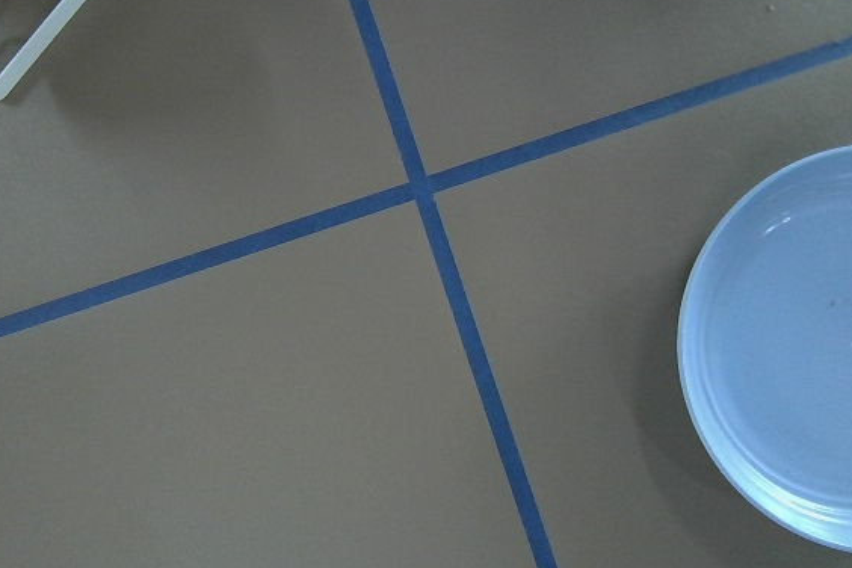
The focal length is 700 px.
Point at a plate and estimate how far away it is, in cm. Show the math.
Pixel: (775, 339)
Opposite edges: (776, 174), (776, 520)
Apparent span = 520 - 174 = 346 px
Actual span ~ 17.1 cm
Depth = focal length * actual span / apparent span = 700 * 17.1 / 346 = 34.6 cm
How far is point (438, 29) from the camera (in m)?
0.38
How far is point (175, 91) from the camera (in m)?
0.38
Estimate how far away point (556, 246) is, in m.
0.37
